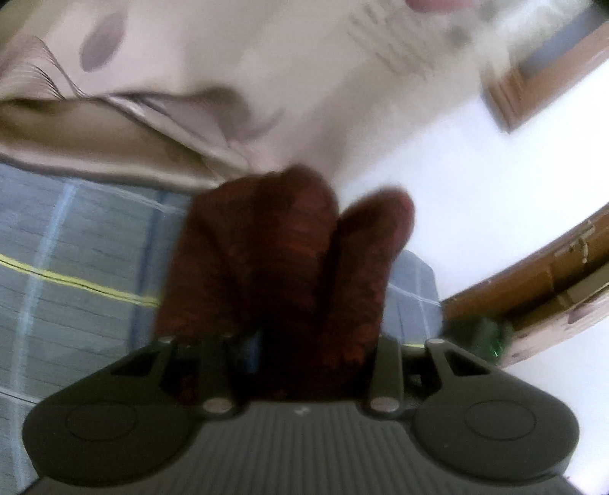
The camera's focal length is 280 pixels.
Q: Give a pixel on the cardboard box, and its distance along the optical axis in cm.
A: Cardboard box not visible.
Q: At which pixel can you see a grey plaid bed sheet, and how far away, in cm?
A: (76, 267), 19 centimetres
Q: What depth does the camera see point (533, 369) at? (in cm) Round it. Leave out the unit.
A: 107
